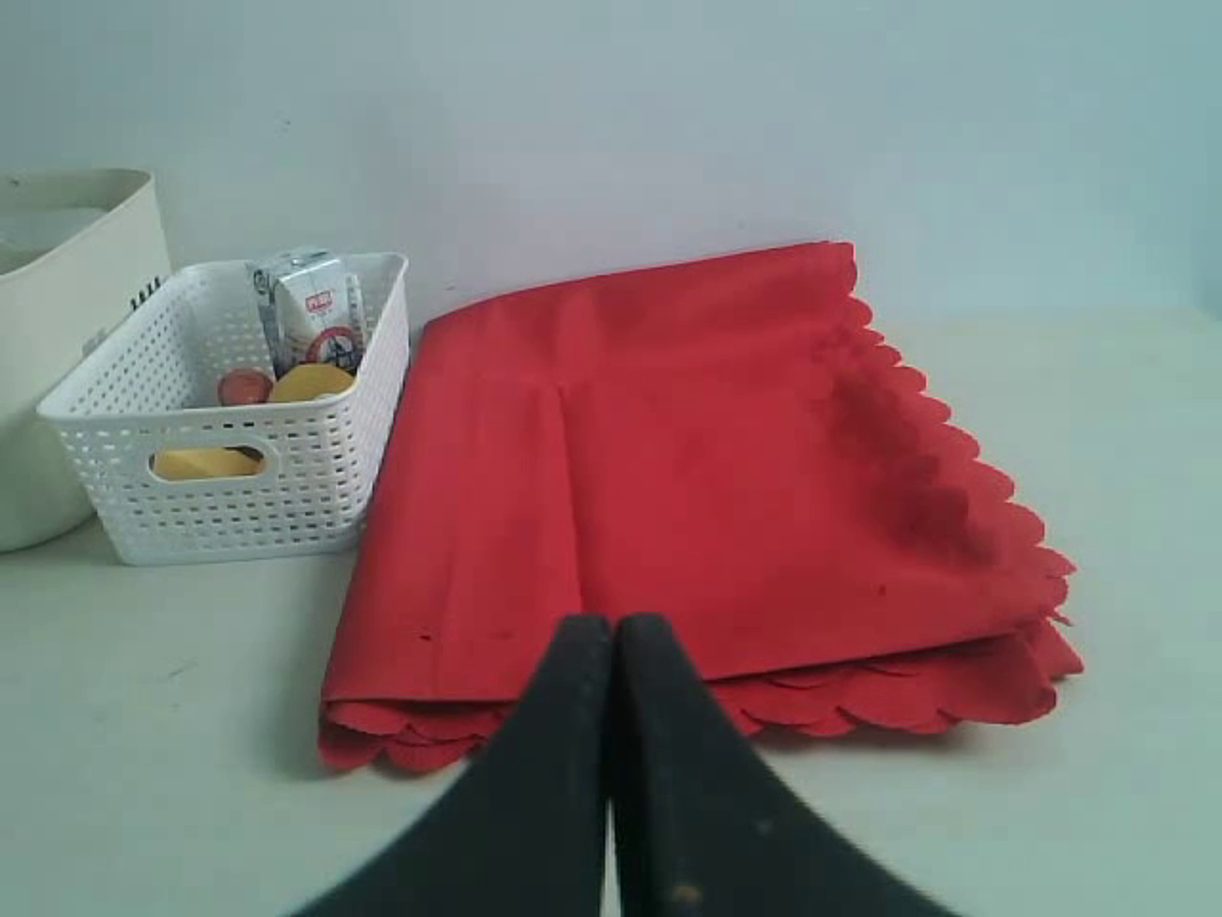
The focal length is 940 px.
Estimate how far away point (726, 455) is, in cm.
52.2
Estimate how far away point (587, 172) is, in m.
0.643
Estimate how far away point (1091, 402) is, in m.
0.569
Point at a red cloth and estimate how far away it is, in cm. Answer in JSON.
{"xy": [694, 444], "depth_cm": 53.5}
